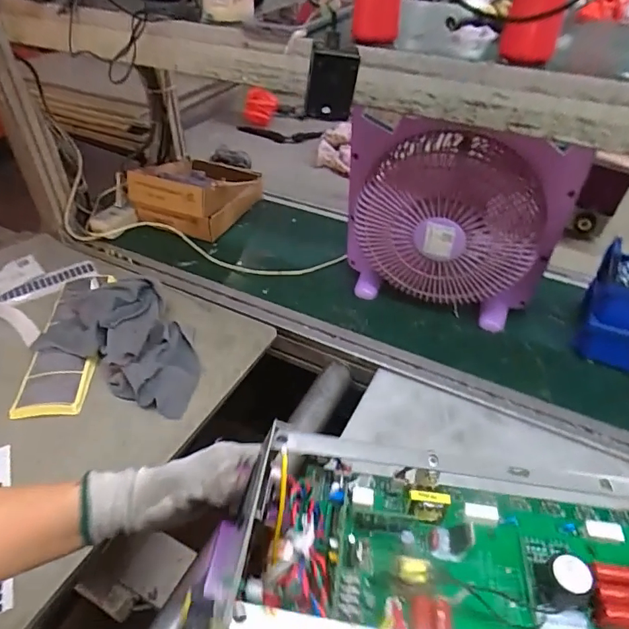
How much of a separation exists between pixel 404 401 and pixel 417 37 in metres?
0.454

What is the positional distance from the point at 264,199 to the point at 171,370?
53.2cm

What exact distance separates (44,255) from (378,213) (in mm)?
618

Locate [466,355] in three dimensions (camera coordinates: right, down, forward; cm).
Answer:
(23.0, 6.1, 72.1)

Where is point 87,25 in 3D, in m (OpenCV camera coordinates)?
(-0.294, -0.374, 0.618)

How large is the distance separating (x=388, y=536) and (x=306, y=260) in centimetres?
61.7

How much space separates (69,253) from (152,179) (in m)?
0.206

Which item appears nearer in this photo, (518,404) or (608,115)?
(608,115)

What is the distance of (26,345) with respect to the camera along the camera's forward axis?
71.8 cm

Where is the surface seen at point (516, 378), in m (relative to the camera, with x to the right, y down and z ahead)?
(0.290, 0.092, 0.688)

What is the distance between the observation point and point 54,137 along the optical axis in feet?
2.759

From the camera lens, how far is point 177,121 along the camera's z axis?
1.038 metres

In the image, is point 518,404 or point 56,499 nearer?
point 56,499

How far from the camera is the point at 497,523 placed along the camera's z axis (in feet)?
1.069

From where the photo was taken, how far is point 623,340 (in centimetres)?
68.6

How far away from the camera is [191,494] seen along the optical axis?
0.352 metres

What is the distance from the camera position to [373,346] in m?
0.738

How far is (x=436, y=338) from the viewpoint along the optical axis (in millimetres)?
742

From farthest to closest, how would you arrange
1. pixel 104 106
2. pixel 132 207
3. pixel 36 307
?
pixel 104 106
pixel 132 207
pixel 36 307

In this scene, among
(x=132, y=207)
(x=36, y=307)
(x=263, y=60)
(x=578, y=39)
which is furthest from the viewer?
(x=132, y=207)

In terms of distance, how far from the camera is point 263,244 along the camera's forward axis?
91.8 centimetres

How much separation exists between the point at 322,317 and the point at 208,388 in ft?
0.720

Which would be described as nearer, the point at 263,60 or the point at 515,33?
the point at 515,33
